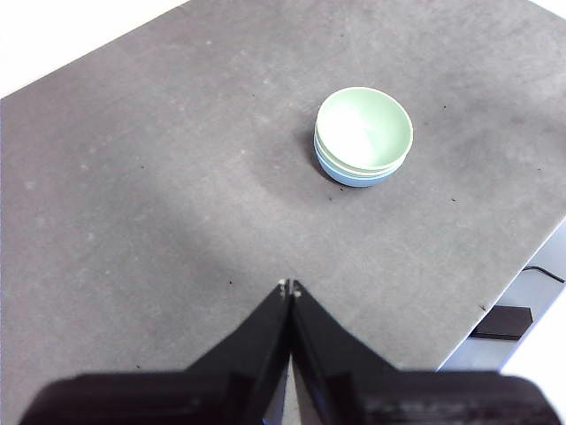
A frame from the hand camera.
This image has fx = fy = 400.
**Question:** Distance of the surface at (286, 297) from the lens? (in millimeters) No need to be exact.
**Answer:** 116 millimetres

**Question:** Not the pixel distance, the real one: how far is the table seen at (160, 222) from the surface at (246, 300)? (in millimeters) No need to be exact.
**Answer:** 176 millimetres

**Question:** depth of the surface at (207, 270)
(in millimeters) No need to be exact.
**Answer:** 552 millimetres

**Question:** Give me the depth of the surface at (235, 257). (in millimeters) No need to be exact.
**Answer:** 562 millimetres

